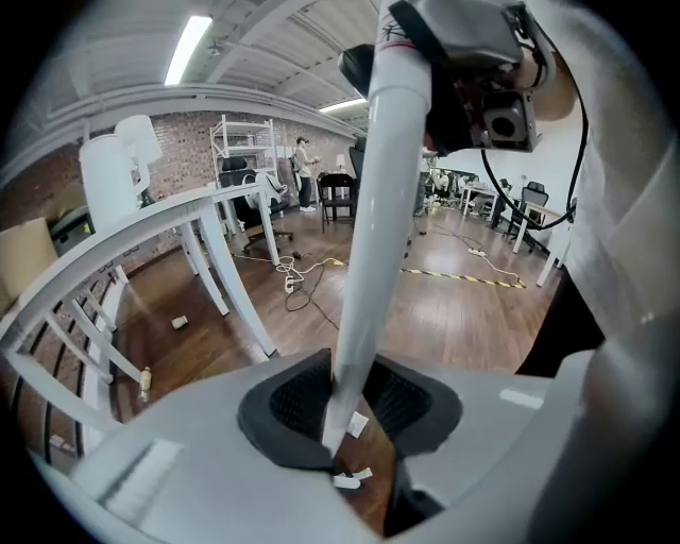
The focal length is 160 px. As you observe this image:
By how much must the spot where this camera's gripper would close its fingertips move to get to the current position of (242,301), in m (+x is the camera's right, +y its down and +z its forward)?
(-0.390, 0.070, 0.437)

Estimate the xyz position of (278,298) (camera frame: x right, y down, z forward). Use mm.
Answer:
(-476, 215, 1128)

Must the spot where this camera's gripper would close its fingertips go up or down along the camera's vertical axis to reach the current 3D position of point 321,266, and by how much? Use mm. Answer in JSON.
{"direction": "up", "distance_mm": 79}

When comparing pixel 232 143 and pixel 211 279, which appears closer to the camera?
pixel 211 279

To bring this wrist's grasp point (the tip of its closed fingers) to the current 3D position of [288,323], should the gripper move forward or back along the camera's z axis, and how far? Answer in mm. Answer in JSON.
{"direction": "forward", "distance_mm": 817}

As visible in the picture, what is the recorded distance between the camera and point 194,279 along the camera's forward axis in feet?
4.422

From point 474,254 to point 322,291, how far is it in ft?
6.005

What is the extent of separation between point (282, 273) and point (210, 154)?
9.818 feet

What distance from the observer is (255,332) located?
0.626 m

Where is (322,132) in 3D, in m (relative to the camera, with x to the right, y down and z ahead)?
(-0.697, -4.508, 4.349)

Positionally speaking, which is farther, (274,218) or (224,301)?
(274,218)

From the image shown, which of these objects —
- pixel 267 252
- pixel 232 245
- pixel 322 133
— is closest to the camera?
pixel 267 252

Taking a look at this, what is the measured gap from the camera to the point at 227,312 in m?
0.981

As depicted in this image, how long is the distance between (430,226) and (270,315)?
107.29 inches

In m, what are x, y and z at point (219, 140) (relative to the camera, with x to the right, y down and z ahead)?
(-2.310, -2.388, 2.064)

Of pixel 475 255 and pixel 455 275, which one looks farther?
pixel 475 255

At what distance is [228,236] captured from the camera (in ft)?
7.466

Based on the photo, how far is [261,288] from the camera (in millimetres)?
1226

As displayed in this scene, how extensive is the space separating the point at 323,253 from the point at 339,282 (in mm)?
556

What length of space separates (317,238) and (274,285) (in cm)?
105.2

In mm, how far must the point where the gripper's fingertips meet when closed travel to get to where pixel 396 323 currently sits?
898

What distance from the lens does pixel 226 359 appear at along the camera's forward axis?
0.690 m

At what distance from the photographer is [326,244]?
1928mm

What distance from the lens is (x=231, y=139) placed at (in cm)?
226.1

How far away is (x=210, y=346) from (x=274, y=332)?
414mm

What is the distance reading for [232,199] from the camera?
1.589 metres

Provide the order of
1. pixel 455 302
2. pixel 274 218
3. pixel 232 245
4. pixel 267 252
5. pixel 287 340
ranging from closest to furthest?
pixel 287 340
pixel 455 302
pixel 267 252
pixel 232 245
pixel 274 218
